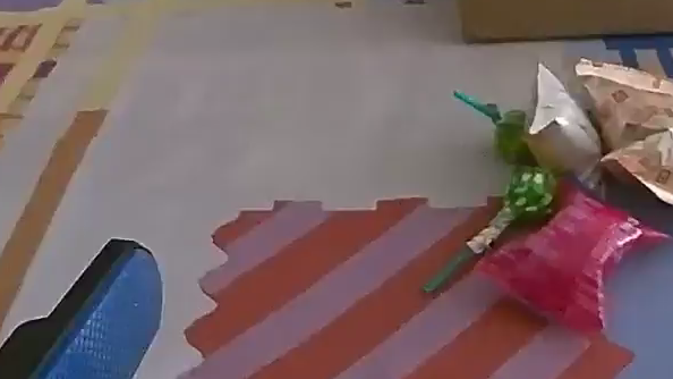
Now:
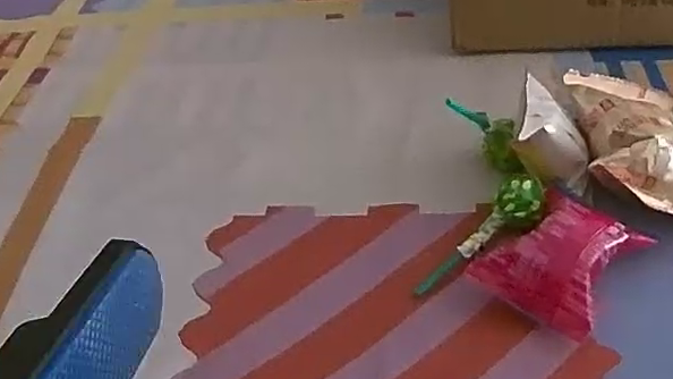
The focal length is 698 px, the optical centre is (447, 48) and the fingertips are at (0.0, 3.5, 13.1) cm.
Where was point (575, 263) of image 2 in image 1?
[587, 259]
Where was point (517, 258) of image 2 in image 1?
[527, 254]
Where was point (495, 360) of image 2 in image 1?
[505, 359]
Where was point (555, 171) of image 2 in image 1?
[567, 165]
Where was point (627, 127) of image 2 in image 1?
[640, 119]
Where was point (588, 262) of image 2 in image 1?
[600, 259]
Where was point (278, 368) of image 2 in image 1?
[285, 366]
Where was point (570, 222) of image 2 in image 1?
[582, 217]
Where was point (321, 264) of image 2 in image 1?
[328, 260]
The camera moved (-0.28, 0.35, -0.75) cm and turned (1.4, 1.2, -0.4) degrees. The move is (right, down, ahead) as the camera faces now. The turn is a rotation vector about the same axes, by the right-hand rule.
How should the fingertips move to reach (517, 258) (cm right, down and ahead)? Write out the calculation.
Match in image 1: (527, 254)
Lens distortion: small
With the camera's turn undone = (527, 254) rotated by (-1.4, -1.2, 0.4) degrees = (511, 273)
Shift in y = 273 - 258 = 15 px
Pixels from centre = 273 - 48 = 225 px
Depth = (focal length · move down - pixels from centre · move ahead) / shift = (698 · 0.35 - 225 · (-0.75)) / 15 = (244.3 - (-168.75)) / 15 = 413.05 / 15 = 27.5 cm
Right of the camera ≈ 2.9 cm
Down from the camera ≈ 8.6 cm
From the fingertips = (right, down, depth) - fingertips = (2.9, 8.6, 27.5) - (0.0, 3.5, 13.1) = (2.9, 5.1, 14.4) cm
Between the fingers? no
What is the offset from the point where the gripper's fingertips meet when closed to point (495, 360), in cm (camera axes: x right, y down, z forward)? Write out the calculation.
Match in image 1: (505, 359)
Lens distortion: significant, but it mostly cancels in the depth
With the camera's turn undone = (505, 359) rotated by (-1.4, -1.2, 0.4) degrees = (489, 380)
Shift in y = 380 - 360 = 20 px
Pixels from centre = 380 - 48 = 332 px
Depth = (focal length · move down - pixels from centre · move ahead) / shift = (698 · 0.35 - 332 · (-0.75)) / 20 = (244.3 - (-249)) / 20 = 493.3 / 20 = 24.7 cm
Right of the camera ≈ 1.8 cm
Down from the camera ≈ 11.8 cm
From the fingertips = (right, down, depth) - fingertips = (1.8, 11.8, 24.7) - (0.0, 3.5, 13.1) = (1.8, 8.3, 11.6) cm
Between the fingers? no
